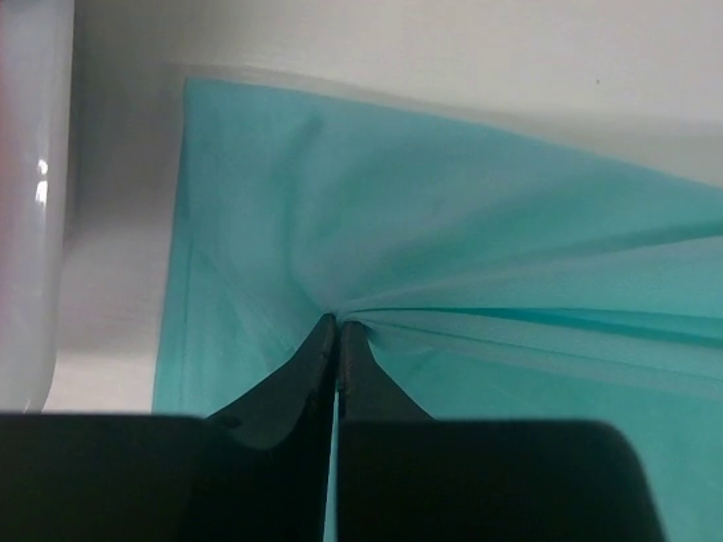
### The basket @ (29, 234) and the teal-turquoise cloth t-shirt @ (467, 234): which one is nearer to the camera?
basket

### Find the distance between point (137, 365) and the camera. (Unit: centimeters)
21.5

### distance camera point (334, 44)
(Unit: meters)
0.204

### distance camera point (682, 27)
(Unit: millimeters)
218

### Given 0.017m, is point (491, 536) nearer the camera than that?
No.

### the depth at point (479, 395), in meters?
0.231

